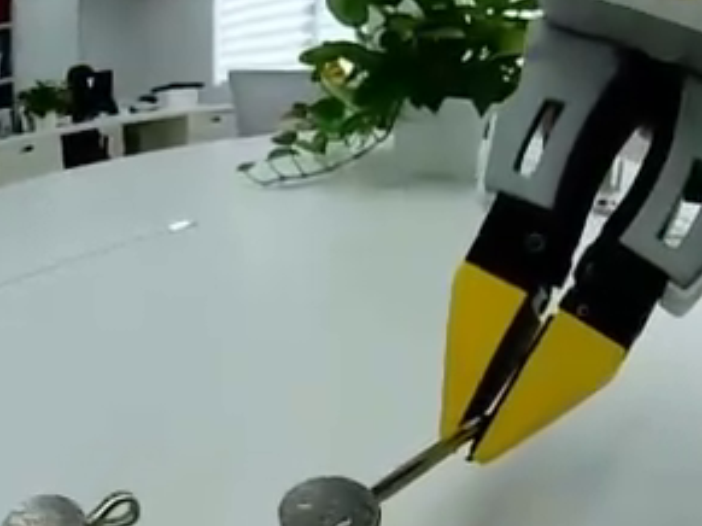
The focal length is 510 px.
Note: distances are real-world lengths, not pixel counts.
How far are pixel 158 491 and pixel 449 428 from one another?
11.3 cm

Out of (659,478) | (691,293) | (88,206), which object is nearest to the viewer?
(691,293)

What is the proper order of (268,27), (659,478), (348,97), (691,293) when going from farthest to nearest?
1. (268,27)
2. (348,97)
3. (659,478)
4. (691,293)

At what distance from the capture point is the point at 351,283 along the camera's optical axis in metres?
0.36

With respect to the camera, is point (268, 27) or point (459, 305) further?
point (268, 27)

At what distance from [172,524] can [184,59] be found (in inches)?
199.36

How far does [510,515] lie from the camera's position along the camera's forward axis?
16.4 centimetres

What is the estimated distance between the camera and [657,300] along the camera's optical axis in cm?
11.0

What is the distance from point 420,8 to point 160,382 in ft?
2.27

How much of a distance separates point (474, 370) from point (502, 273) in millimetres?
26

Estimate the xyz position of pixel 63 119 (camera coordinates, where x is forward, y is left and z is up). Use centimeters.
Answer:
(299.5, 189.5, 106.1)

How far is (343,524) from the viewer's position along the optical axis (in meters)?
0.09

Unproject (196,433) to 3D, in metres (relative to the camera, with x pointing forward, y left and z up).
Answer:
(0.200, 0.065, -0.070)

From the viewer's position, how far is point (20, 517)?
7.5 cm

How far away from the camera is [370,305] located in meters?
0.33

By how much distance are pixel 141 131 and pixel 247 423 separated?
3.87 meters

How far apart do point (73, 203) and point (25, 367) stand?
0.45m

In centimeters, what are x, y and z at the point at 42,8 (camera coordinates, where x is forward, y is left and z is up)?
(413.8, 305.8, 283.2)

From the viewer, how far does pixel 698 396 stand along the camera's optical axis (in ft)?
0.79

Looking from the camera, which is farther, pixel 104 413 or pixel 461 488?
pixel 104 413

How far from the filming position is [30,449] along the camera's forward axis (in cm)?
17.9

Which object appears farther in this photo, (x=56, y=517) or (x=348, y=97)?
(x=348, y=97)

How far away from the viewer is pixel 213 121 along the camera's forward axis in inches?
125.66
